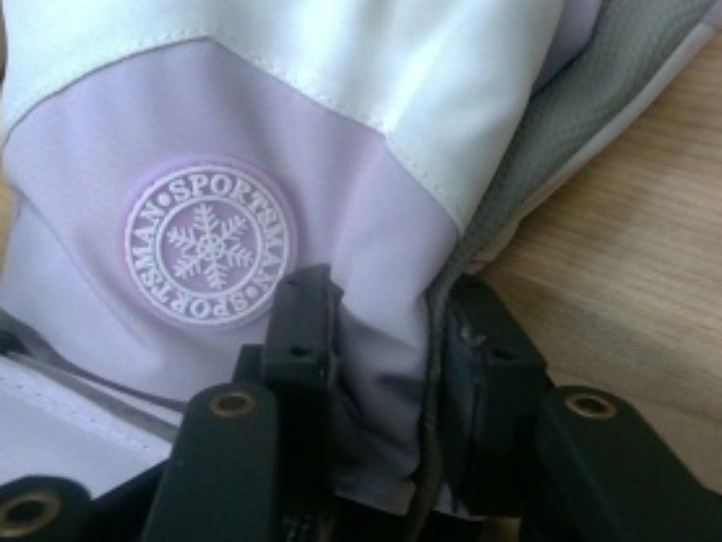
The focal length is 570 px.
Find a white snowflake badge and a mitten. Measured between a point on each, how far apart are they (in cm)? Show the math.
White snowflake badge: at (209, 243), depth ≈ 8.7 cm
Mitten: at (215, 136), depth ≈ 8.4 cm
Offset in the image plane ≈ 1.6 cm
Depth offset = 8.7 - 8.4 = 0.3 cm
Distance = √(offset in the image plane² + depth offset²) = √(1.6² + 0.3²) = 1.6 cm
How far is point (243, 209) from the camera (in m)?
0.087
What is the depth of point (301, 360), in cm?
7.2
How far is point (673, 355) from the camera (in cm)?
10.6
